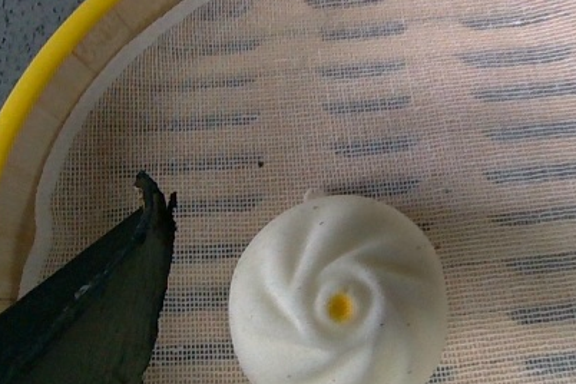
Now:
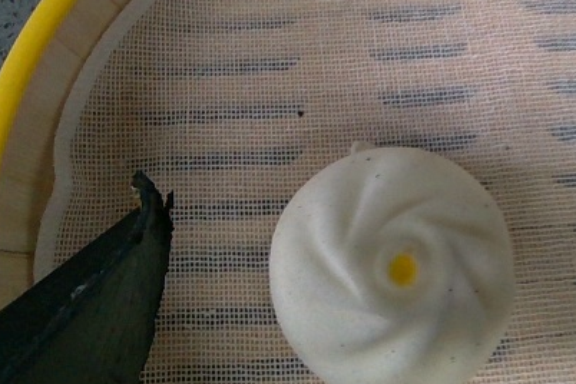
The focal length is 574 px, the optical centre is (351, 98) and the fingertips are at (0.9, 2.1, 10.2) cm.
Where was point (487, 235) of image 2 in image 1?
[419, 273]
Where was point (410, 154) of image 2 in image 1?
[352, 201]
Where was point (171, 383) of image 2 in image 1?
out of view
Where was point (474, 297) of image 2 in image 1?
[406, 330]
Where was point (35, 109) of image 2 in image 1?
[18, 169]
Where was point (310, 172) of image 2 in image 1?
[268, 218]
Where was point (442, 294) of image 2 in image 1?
[374, 328]
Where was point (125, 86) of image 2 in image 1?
[101, 143]
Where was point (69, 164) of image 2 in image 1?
[49, 216]
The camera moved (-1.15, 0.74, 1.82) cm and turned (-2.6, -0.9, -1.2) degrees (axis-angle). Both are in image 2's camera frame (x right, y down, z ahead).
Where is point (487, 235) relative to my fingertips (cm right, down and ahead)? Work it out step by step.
In image 1: (419, 273)
Lens distortion: small
Without the rotation = (419, 273) rotated by (2.6, 0.9, 1.2) degrees = (424, 247)
Parallax in x = 424 - 487 = -63 px
Pixels from centre = 424 - 351 = 73 px
Depth = (focal length · move right - pixels from centre · move ahead) / parallax = (574 · (-1.15) - 73 · 1.82) / (-63) = (-660.1 - 132.86) / (-63) = -792.96 / (-63) = 12.6 cm
Right of the camera = (x - centre x) · depth / focal length = (487 - 351) · 12.6 / 574 = 3.0 cm
Down from the camera = (y - centre y) · depth / focal length = (235 - 98) · 12.6 / 574 = 3.0 cm
From the fingertips = (right, down, depth) - fingertips = (3.0, 3.0, 12.6) - (0.9, 2.1, 10.2) = (2.1, 0.9, 2.4) cm
Would closing now pinch that exact spot? no
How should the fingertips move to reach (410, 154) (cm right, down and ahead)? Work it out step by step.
In image 1: (352, 201)
Lens distortion: small
Without the rotation = (352, 201) rotated by (2.6, 0.9, 1.2) degrees = (359, 174)
Parallax in x = 359 - 410 = -51 px
Pixels from centre = 359 - 351 = 8 px
Depth = (focal length · move right - pixels from centre · move ahead) / parallax = (574 · (-1.15) - 8 · 1.82) / (-51) = (-660.1 - 14.56) / (-51) = -674.66 / (-51) = 13.2 cm
Right of the camera = (x - centre x) · depth / focal length = (410 - 351) · 13.2 / 574 = 1.4 cm
Down from the camera = (y - centre y) · depth / focal length = (154 - 98) · 13.2 / 574 = 1.3 cm
From the fingertips = (right, down, depth) - fingertips = (1.4, 1.3, 13.2) - (0.9, 2.1, 10.2) = (0.5, -0.8, 3.0) cm
Would closing now pinch that exact spot? no
